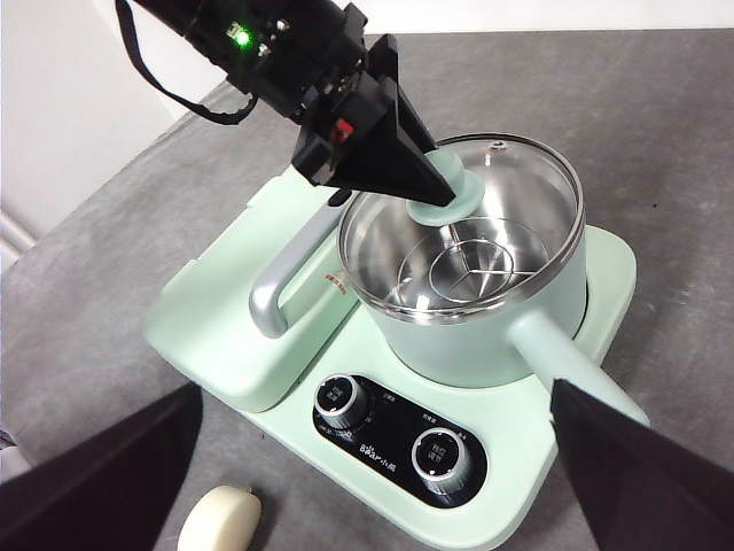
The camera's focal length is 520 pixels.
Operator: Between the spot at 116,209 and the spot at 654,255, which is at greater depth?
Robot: spot at 116,209
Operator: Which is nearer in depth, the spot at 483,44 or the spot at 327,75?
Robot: spot at 327,75
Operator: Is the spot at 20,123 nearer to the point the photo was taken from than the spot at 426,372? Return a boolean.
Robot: false
